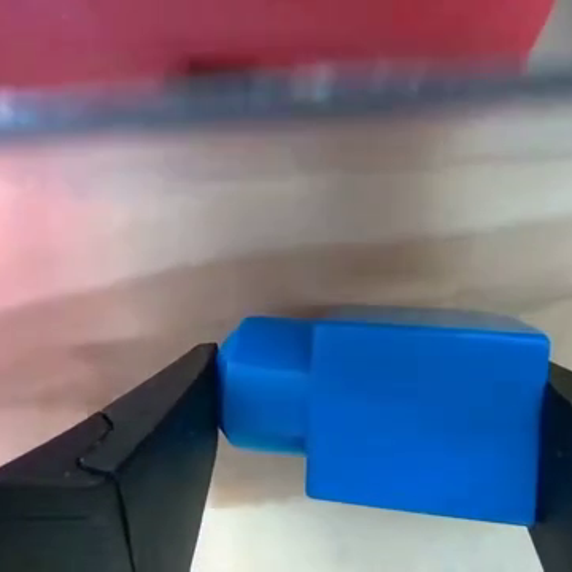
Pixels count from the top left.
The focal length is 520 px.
From this vantage point, how far off is the blue brick?
[A] 85 millimetres
[B] 46 millimetres
[C] 300 millimetres
[D] 160 millimetres
A
